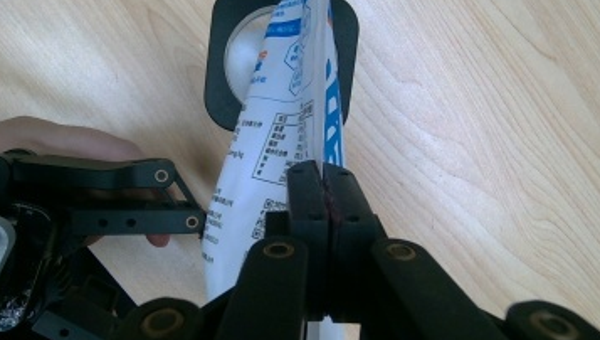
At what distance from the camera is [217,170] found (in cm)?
26.5

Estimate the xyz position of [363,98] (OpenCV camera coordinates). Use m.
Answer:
(0.047, -0.052, 0.272)

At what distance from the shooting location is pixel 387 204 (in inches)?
11.02

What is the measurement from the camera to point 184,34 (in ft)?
0.84

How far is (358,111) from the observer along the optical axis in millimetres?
272

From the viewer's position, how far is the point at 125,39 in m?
0.25

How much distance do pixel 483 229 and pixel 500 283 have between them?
4.7cm

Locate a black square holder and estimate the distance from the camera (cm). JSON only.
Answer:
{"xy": [236, 58], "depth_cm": 18.2}

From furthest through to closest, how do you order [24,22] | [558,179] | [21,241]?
[558,179] → [24,22] → [21,241]

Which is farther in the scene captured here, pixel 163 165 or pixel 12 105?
pixel 12 105

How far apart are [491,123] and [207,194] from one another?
22.1 cm

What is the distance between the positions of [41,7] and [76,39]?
0.03 m

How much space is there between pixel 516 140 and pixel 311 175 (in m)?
0.24

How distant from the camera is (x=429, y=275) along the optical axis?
0.07 meters

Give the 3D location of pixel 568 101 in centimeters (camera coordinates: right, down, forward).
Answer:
(20.7, -5.2, 28.9)

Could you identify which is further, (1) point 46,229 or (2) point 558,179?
(2) point 558,179

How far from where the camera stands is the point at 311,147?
12.6 cm

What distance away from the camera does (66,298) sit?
147mm
